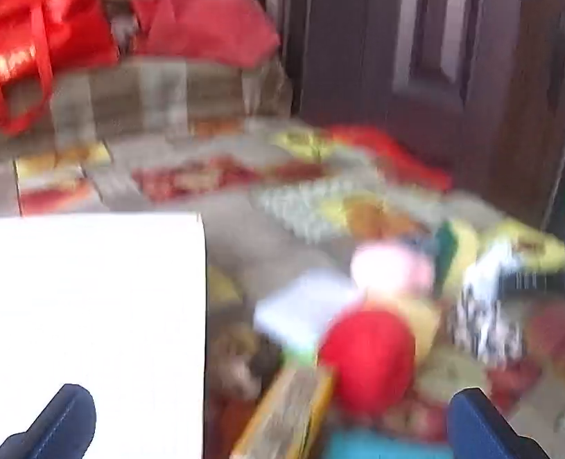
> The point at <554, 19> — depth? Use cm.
50.8 cm
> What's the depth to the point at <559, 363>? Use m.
0.298 m
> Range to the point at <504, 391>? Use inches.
10.7 in
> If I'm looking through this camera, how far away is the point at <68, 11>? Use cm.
65.8 cm
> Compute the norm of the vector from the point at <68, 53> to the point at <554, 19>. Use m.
0.837 m
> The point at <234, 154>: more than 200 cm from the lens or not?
no
